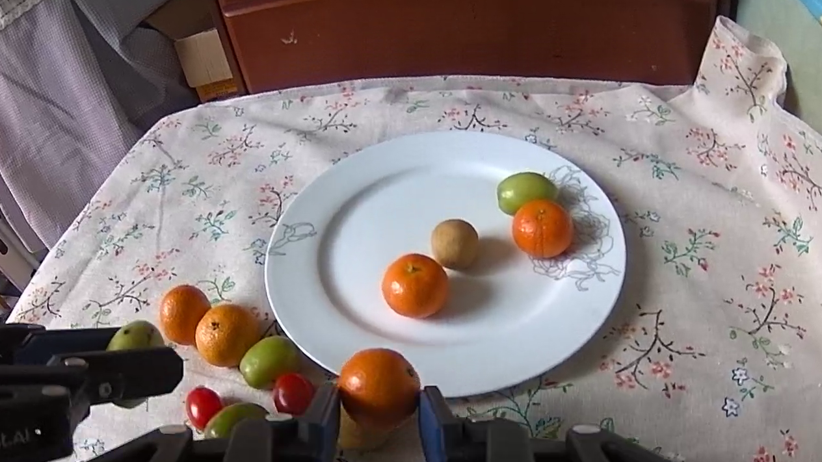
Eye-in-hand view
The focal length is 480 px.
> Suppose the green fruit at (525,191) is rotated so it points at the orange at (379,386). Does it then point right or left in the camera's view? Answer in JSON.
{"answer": "left"}
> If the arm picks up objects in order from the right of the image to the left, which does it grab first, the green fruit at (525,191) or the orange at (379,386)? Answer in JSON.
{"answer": "the green fruit"}
